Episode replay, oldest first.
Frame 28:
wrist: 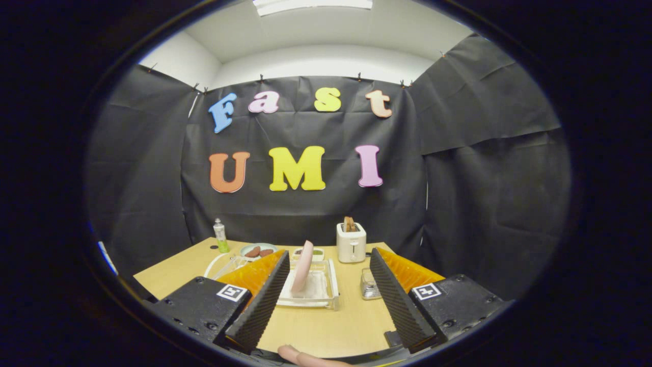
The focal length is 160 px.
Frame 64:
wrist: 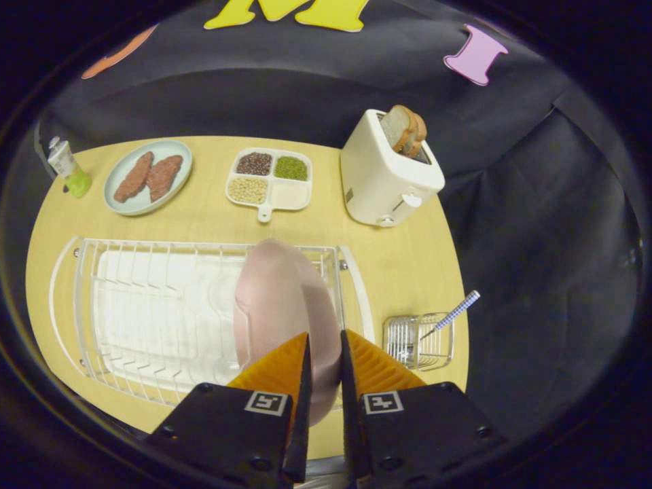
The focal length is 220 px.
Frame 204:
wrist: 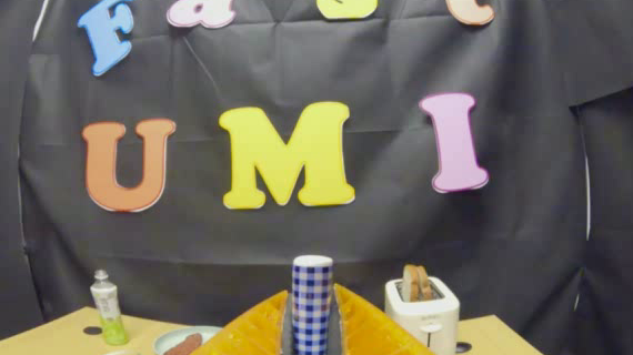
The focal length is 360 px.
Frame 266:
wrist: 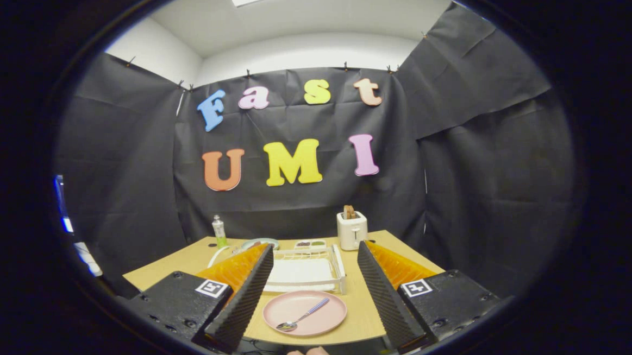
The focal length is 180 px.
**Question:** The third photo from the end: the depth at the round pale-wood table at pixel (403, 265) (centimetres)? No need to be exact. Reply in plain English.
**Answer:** The camera sees the round pale-wood table at pixel (403, 265) at a depth of 45 cm.

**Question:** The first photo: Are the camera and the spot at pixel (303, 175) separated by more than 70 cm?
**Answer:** Yes.

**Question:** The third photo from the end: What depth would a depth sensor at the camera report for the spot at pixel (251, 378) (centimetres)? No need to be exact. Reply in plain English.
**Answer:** Seen from the camera, the spot at pixel (251, 378) lies at a depth of 8 cm.

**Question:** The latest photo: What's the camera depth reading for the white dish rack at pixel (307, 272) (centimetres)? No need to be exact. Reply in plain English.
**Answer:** Along the camera's viewing axis, the white dish rack at pixel (307, 272) is 53 cm out.

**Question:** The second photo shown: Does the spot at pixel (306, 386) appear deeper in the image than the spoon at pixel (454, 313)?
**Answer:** No.

